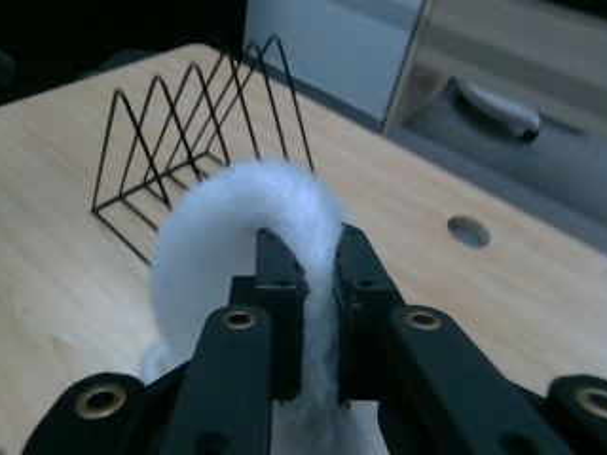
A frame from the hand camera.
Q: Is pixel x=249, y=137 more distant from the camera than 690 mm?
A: No
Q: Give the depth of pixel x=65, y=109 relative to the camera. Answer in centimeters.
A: Roughly 52.8 cm.
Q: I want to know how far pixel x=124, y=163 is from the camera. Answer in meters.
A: Its depth is about 0.471 m.
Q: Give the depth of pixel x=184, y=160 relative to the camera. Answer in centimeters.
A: 49.4 cm from the camera.
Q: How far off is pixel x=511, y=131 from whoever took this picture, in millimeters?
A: I'd estimate 1819 mm.
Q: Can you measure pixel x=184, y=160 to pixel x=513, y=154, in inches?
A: roughly 61.5 in
